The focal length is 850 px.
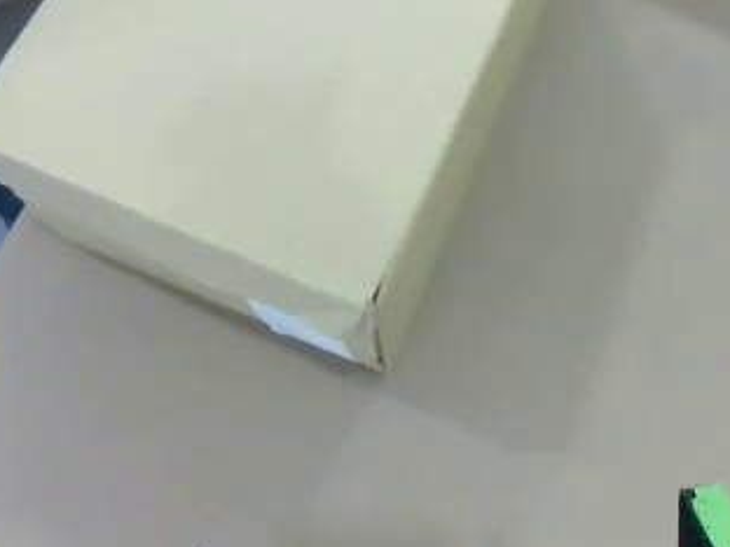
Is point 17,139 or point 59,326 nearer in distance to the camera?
point 17,139

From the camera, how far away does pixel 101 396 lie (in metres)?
0.469

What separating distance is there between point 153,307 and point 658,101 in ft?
1.108

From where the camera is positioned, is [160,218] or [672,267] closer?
[160,218]

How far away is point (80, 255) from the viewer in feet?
1.639

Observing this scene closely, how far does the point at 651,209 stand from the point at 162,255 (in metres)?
0.284

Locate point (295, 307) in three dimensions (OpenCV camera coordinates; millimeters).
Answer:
(-32, 16, 390)

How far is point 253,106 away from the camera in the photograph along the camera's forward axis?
38.7 cm

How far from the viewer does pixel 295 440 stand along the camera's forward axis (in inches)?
17.96

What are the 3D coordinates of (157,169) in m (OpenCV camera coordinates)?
(-0.094, -0.047, 0.376)

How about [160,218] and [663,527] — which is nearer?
[160,218]

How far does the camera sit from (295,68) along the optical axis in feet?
1.289

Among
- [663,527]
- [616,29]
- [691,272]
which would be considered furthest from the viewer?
[616,29]

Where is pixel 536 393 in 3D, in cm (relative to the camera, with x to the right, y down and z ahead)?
(9.4, 6.6, 45.8)

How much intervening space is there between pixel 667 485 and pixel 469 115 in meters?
0.227

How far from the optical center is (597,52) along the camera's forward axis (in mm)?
528

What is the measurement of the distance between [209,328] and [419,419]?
0.130 metres

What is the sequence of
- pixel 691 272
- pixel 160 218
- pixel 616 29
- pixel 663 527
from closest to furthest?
pixel 160 218 → pixel 663 527 → pixel 691 272 → pixel 616 29

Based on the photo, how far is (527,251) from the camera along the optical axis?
485mm

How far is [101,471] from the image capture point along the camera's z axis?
0.455 metres

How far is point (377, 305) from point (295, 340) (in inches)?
4.79

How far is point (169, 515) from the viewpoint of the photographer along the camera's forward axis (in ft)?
1.460

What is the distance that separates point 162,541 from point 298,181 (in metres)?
0.215
